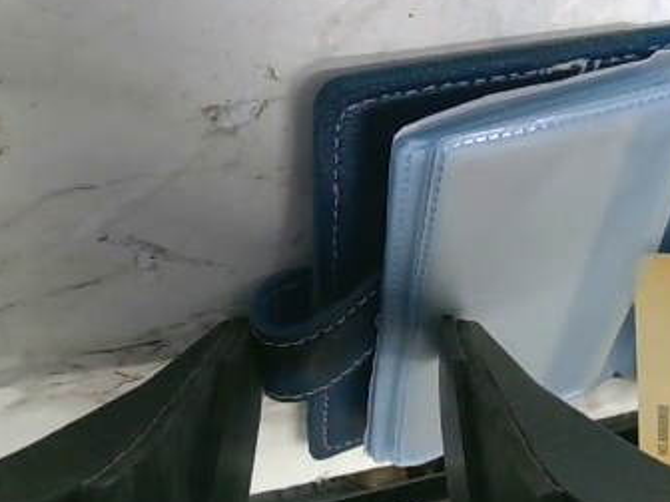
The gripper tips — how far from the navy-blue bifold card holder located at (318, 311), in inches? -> Roughly 0.4 in.
